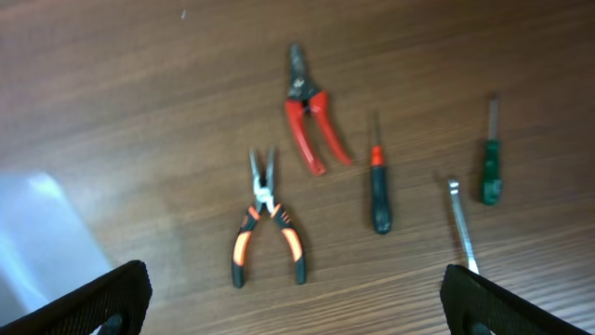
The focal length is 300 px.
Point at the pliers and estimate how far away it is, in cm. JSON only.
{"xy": [307, 101], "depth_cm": 36.9}
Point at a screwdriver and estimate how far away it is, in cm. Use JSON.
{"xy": [490, 178], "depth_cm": 32.9}
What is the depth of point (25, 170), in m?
0.394
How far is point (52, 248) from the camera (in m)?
0.371
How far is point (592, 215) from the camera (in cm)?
32.9
